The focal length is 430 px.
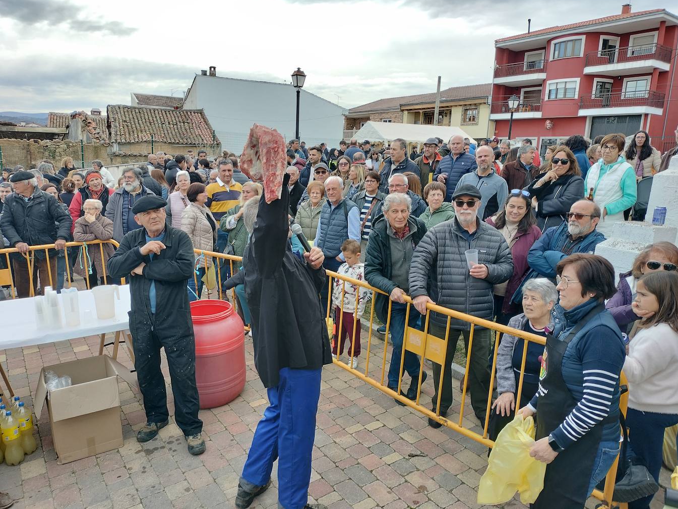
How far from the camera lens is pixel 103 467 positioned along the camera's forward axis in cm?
349

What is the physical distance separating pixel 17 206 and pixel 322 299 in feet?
15.4

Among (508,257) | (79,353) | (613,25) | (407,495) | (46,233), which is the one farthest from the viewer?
(613,25)

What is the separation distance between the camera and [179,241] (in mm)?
3724

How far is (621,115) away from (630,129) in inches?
46.6

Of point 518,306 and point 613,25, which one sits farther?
point 613,25

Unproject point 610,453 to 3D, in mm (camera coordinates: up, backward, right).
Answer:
(-1114, -2445, 1521)

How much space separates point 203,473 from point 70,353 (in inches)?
122

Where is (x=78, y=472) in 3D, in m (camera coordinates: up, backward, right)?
(-1.72, -3.43, -2.05)

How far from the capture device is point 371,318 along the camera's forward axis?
4.45 metres

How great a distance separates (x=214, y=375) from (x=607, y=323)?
3.35 m

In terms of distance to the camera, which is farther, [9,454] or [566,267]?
[9,454]

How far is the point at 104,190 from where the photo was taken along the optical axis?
8.06 metres

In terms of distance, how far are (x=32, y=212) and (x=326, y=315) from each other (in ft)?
15.2

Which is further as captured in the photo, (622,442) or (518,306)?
(518,306)

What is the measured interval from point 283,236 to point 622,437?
2.40 meters

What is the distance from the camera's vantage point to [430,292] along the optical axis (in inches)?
163

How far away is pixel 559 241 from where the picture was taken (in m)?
4.11

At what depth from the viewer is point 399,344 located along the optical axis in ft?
14.5

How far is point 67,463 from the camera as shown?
11.6ft

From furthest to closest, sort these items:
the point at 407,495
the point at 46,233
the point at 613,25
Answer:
1. the point at 613,25
2. the point at 46,233
3. the point at 407,495

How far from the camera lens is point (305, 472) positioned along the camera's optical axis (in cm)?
286

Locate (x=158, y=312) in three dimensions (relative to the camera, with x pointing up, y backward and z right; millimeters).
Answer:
(-486, -3644, -1513)
